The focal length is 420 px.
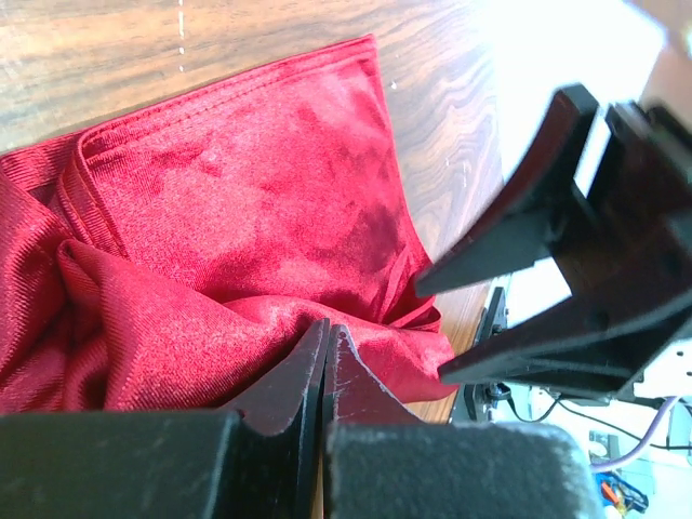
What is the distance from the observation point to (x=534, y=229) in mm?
207

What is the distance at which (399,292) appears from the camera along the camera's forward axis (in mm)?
256

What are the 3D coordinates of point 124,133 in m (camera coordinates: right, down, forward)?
(-0.059, -0.033, 0.108)

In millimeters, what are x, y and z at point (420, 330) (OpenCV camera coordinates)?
(40, 40, 252)

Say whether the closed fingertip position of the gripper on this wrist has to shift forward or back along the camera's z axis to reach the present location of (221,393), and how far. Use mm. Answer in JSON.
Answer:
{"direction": "back", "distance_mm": 40}

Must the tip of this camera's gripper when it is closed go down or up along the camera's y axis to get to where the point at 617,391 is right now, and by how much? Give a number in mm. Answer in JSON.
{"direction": "down", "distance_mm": 34}

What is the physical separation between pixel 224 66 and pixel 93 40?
0.144 ft

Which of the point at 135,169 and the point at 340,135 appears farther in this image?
the point at 340,135

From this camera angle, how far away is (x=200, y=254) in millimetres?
129

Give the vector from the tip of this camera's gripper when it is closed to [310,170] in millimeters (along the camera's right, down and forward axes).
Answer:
(-10, -64, 34)

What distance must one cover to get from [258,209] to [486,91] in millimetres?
447

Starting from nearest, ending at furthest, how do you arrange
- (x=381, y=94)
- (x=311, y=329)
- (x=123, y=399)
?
(x=123, y=399), (x=311, y=329), (x=381, y=94)

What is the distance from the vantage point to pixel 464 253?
0.21m

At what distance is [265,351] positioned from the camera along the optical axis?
0.407 feet

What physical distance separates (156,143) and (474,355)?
0.15 meters

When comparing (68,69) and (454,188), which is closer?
(68,69)

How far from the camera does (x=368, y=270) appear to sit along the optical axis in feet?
0.74

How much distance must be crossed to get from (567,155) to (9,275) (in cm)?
18.8

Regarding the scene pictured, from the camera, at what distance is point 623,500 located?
206.9cm

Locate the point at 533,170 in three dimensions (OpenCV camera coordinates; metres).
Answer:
(0.080, -0.041, 0.186)

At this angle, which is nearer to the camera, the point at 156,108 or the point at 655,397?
the point at 156,108

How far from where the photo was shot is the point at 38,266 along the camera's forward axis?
87 mm

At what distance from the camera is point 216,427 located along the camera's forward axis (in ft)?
0.11

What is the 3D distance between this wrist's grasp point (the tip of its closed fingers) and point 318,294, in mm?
37

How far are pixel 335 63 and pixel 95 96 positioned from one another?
124mm

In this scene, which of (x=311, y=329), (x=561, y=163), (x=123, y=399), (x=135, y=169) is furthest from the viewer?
(x=561, y=163)
